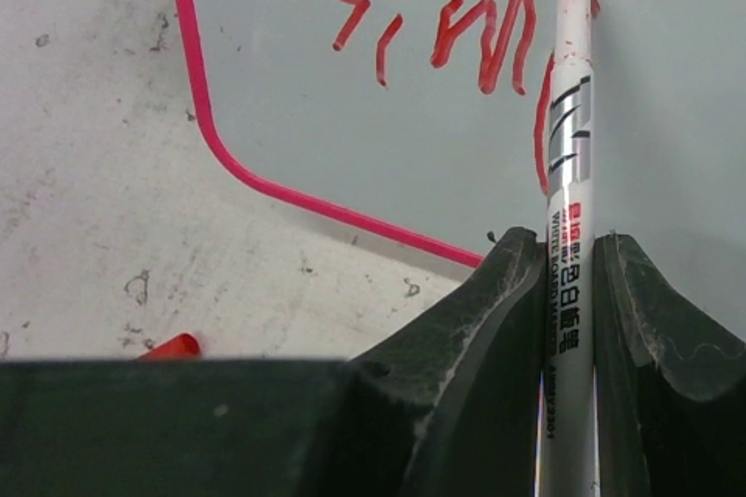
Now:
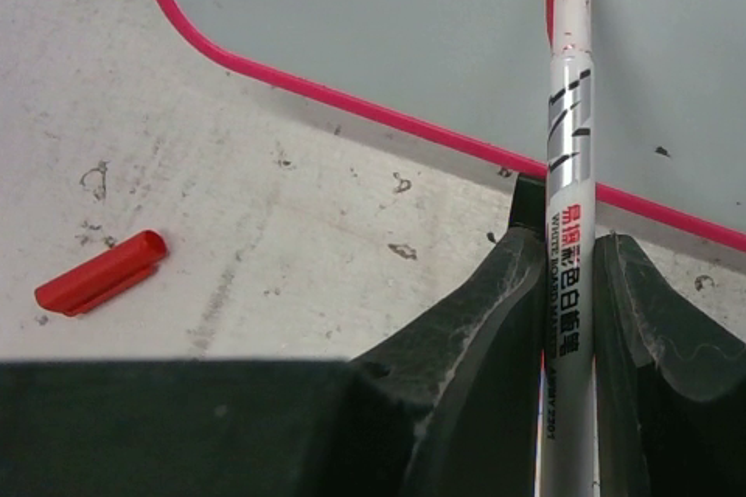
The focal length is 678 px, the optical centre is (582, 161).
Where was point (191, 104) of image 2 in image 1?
[226, 218]
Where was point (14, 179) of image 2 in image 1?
[66, 286]
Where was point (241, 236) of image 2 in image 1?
[267, 338]
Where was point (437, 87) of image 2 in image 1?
[443, 210]
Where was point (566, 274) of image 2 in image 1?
moved
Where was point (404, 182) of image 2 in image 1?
[414, 287]
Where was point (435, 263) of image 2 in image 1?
hidden
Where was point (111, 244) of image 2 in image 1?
[150, 346]
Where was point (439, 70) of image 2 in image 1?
[444, 197]
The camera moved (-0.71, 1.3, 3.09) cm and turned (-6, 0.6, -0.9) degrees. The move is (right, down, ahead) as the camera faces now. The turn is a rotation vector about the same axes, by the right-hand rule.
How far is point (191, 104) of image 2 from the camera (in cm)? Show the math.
Same point in image 1: (226, 218)
Lens distortion: small
Corrected for the turn = (226, 218) rotated by (6, -0.6, 0.9) degrees = (218, 141)
Parallax in y = 141 − 104 = 37 px
Pixels from centre = 141 − 161 = -20 px
Depth = (focal length × move down − pixels from centre × move ahead) / parallax = (678 × 1.3 − (-20) × 3.09) / 37 = (881.4 − (-61.8)) / 37 = 943.2 / 37 = 25.5 cm
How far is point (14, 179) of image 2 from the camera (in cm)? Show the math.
Same point in image 1: (66, 286)
Lens distortion: too large to triangulate
Depth ≈ 24.8 cm
